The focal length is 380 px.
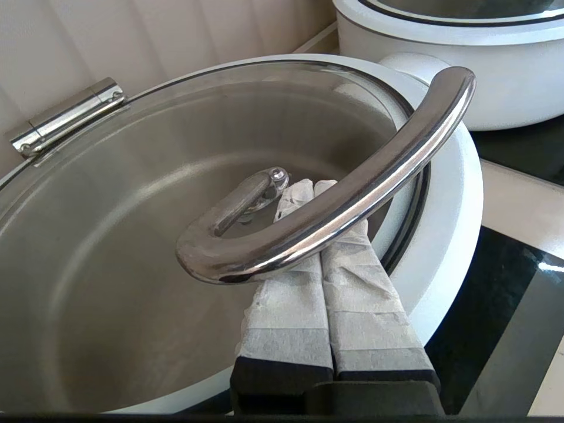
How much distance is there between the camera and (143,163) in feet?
1.228

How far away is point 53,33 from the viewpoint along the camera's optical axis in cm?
35.6

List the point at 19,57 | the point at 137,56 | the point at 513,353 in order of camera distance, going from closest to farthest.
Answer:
the point at 513,353 → the point at 19,57 → the point at 137,56

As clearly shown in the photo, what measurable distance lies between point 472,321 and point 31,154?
15.68 inches

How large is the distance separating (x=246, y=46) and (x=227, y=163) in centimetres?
23.3

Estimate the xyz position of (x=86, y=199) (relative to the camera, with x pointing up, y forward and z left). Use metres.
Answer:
(0.011, 0.347, 0.179)

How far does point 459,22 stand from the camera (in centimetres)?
35.3

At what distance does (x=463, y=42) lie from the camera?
348mm

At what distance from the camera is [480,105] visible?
39.3cm

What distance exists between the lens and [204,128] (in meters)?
0.374

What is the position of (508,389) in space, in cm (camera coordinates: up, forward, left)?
(-12.2, 25.8, -15.6)

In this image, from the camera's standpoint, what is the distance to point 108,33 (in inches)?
15.36

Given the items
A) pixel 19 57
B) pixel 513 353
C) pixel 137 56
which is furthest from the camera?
pixel 137 56

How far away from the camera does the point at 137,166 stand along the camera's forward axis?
37.3 centimetres

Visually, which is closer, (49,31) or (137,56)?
(49,31)

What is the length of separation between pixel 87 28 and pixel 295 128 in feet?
0.766

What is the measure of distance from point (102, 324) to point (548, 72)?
463 mm

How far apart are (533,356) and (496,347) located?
2.4cm

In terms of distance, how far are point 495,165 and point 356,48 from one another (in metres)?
0.198

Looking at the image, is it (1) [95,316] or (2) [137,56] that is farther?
(2) [137,56]

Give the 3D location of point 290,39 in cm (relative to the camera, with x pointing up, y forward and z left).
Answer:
(26.4, 58.8, -1.3)

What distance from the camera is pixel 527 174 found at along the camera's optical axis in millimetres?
379

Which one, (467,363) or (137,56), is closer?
(467,363)
